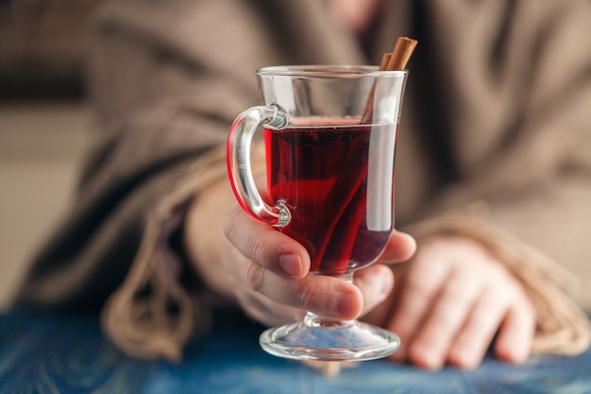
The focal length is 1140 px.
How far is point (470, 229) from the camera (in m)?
0.790
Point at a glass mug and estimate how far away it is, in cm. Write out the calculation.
Location: (324, 187)
Opposite edges: (318, 65), (332, 357)
Size in pixels = √((332 − 318)² + (357 − 65)²) = 292 px
Physical size ≈ 14.9 cm
Distance = focal length × physical size ÷ size in pixels = 1140 × 14.9 ÷ 292 = 58.2 cm
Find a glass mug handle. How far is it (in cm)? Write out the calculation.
Location: (244, 167)
Opposite edges: (249, 108), (258, 220)
Size in pixels = √((258 − 249)² + (220 − 108)²) = 112 px
Physical size ≈ 5.5 cm
Distance = focal length × physical size ÷ size in pixels = 1140 × 5.5 ÷ 112 = 56.0 cm
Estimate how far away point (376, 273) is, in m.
0.636
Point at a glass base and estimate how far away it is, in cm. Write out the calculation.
Location: (329, 341)
Opposite edges: (261, 339), (398, 341)
Size in pixels = √((398 − 261)² + (341 − 339)²) = 137 px
Physical size ≈ 7.3 cm
Distance = focal length × physical size ÷ size in pixels = 1140 × 7.3 ÷ 137 = 60.7 cm
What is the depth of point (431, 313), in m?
0.746
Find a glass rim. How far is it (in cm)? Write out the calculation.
Location: (328, 70)
Opposite edges: (256, 72), (407, 72)
Size in pixels = 407 − 256 = 151 px
Physical size ≈ 7.8 cm
Distance = focal length × physical size ÷ size in pixels = 1140 × 7.8 ÷ 151 = 58.9 cm
